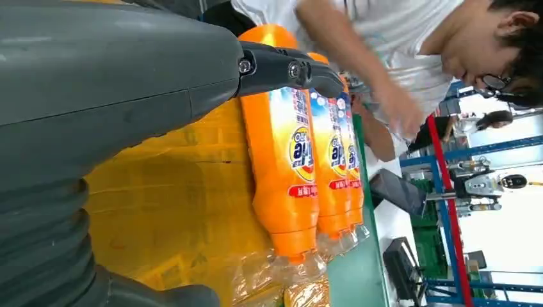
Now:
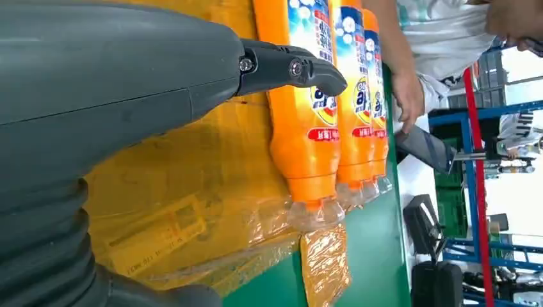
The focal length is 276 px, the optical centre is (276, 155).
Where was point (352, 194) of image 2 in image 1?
[332, 243]
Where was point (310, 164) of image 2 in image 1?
[291, 219]
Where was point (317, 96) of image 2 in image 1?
[296, 156]
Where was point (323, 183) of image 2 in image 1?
[304, 236]
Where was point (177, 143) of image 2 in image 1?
[165, 205]
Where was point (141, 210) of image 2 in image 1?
[129, 274]
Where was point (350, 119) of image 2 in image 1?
[327, 173]
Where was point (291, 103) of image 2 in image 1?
[272, 163]
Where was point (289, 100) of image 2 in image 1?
[270, 159]
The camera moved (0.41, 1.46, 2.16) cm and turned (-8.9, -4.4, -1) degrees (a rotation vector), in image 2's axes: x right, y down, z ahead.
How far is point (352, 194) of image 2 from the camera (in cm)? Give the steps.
Same point in image 1: (332, 243)
Lens distortion: small
Without the rotation = (332, 243) rotated by (8.9, 4.4, 1) degrees = (351, 200)
Disparity in y = 200 - 194 = 6 px, too small to triangulate
Depth ≈ 39.2 cm
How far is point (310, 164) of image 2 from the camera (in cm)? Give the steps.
Same point in image 1: (291, 219)
Lens distortion: small
Without the rotation = (291, 219) rotated by (8.9, 4.4, 1) degrees = (311, 176)
Disparity in y = 176 - 164 = 12 px
Pixels from centre = 176 - 155 = 21 px
Depth = (focal length * move down - pixels from centre * move ahead) / disparity = (276 * 1.46 - 21 * 2.16) / 12 = (402.96 - 45.36) / 12 = 357.6 / 12 = 29.8 cm
